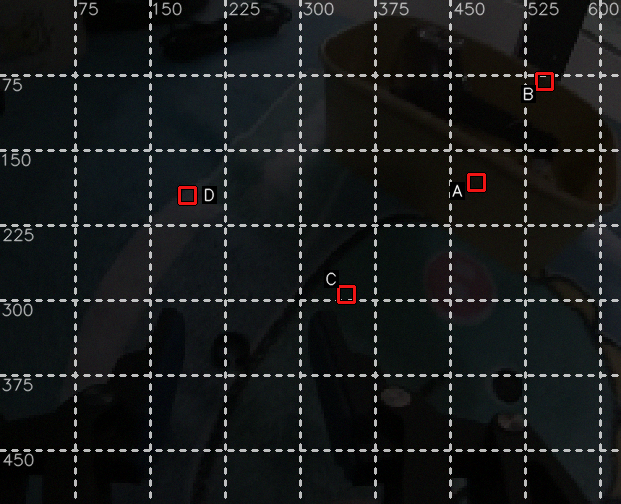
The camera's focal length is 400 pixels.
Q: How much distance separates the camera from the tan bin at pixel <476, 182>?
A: 15.4 cm
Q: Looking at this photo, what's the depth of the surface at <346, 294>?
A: 15.8 cm
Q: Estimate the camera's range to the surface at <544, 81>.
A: 19.2 cm
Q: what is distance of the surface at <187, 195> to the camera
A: 17.9 cm
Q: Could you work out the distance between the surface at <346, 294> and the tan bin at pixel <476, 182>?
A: 7.2 cm
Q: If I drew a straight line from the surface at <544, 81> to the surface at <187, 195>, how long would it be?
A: 21.6 cm
